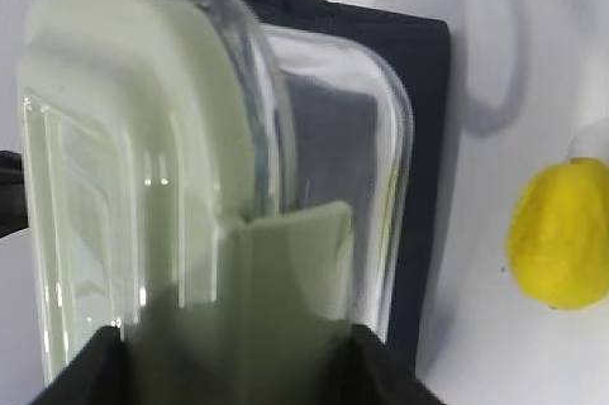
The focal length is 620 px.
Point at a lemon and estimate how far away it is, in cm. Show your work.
Pixel: (572, 229)
Opposite edges: (543, 300), (603, 164)
Apparent span = √((603 - 543)² + (300 - 164)²) = 149 px
Real span ≈ 6.5 cm
Distance from the camera = focal length · real span / apparent span = 620 · 6.5 / 149 = 27.0 cm
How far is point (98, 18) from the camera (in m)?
0.108
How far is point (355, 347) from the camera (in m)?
0.108
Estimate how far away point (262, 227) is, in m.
0.084
